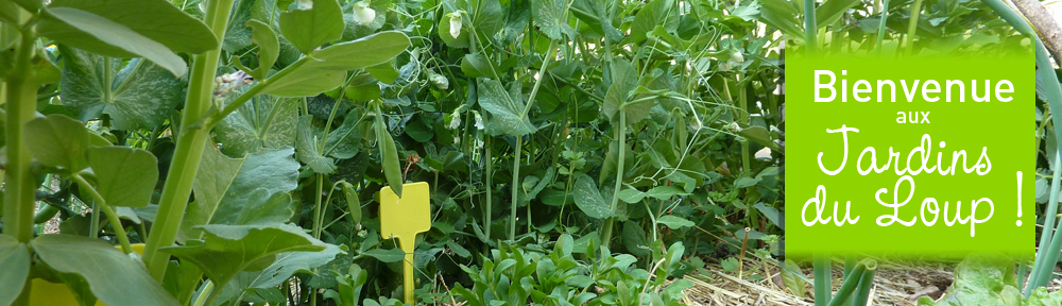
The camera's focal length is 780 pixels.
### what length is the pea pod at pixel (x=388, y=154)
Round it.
It comes to about 9 cm.

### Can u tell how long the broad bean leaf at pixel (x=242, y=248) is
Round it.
Estimated 8 cm.

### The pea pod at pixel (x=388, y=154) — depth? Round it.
Roughly 74 cm from the viewpoint.

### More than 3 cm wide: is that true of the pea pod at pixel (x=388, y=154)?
no

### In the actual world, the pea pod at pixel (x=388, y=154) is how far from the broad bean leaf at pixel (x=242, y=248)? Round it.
That's roughly 34 cm.

